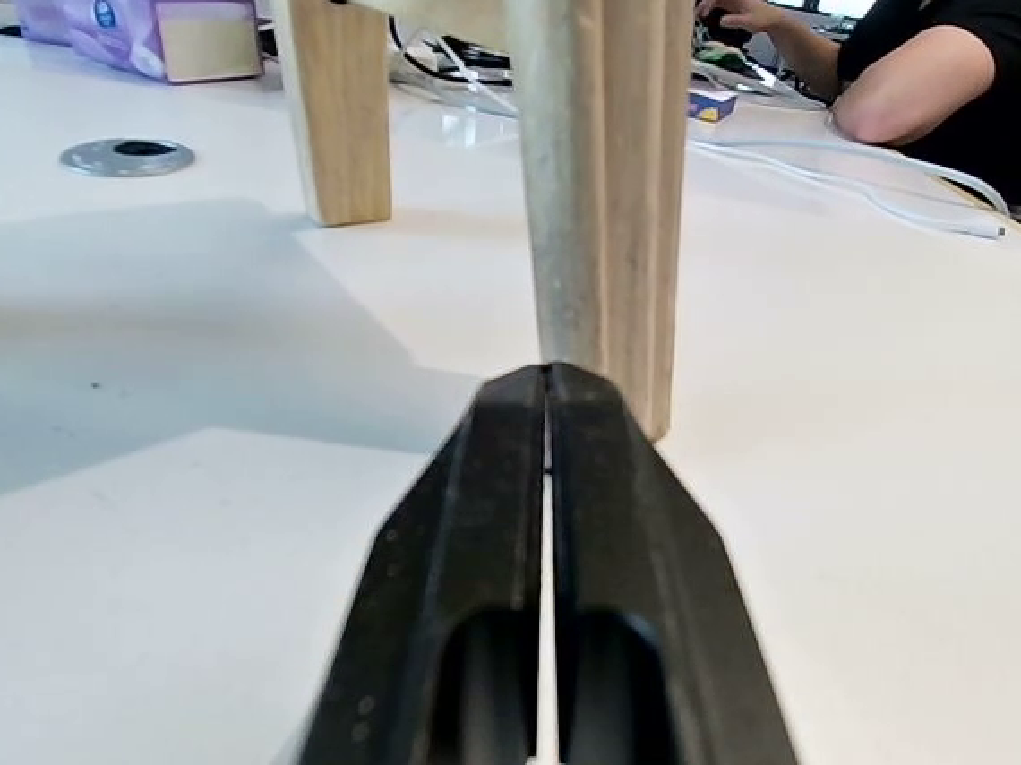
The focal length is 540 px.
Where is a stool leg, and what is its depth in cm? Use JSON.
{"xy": [334, 45], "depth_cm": 20.6}
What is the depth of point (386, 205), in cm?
26.1
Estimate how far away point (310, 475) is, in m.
0.131
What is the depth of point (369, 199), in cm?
25.4
